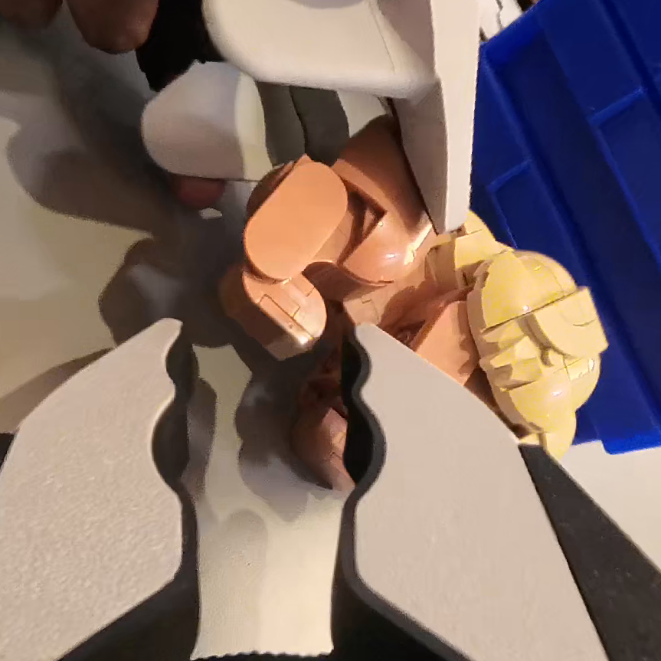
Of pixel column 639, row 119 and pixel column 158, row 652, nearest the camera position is pixel column 158, row 652.
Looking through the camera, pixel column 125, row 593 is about 6.6 cm away.
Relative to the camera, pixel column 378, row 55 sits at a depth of 13.4 cm.
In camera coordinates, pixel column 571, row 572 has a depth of 7.6 cm.
